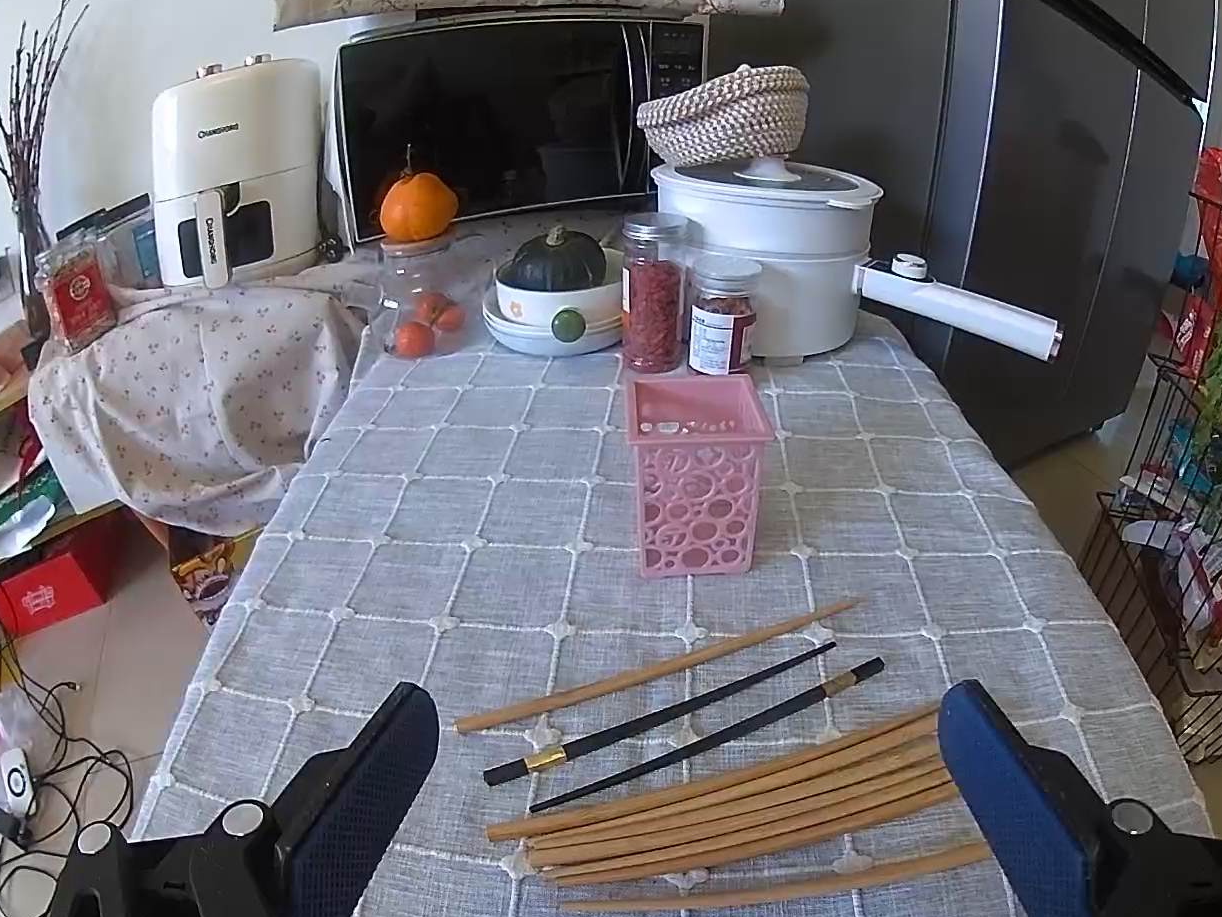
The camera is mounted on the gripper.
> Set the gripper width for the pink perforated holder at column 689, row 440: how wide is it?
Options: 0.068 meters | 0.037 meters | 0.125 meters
0.068 meters
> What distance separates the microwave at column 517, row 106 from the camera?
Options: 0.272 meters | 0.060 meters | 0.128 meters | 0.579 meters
0.579 meters
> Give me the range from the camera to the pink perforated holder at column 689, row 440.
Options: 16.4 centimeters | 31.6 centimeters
31.6 centimeters
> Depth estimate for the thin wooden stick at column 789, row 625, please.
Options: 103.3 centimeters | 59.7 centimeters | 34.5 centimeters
34.5 centimeters
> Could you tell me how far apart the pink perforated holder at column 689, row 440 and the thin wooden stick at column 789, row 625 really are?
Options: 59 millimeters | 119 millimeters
119 millimeters
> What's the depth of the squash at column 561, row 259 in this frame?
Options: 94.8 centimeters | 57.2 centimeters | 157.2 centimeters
57.2 centimeters
